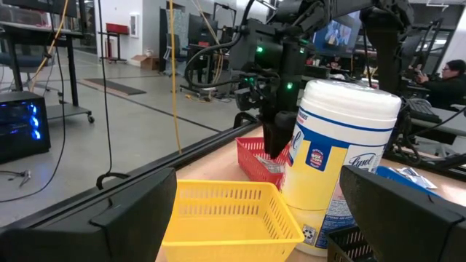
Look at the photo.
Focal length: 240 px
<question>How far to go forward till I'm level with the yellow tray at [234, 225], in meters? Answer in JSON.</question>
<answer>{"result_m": 0.172}</answer>
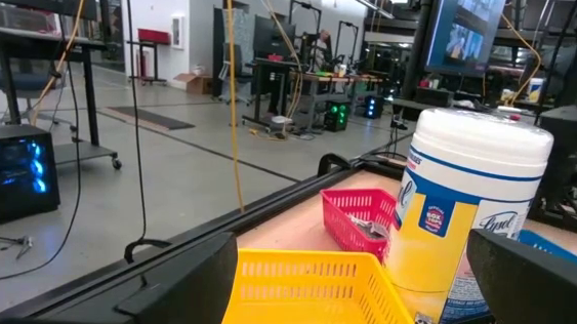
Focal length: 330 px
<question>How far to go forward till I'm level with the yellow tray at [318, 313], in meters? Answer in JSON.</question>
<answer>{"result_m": 0.168}</answer>
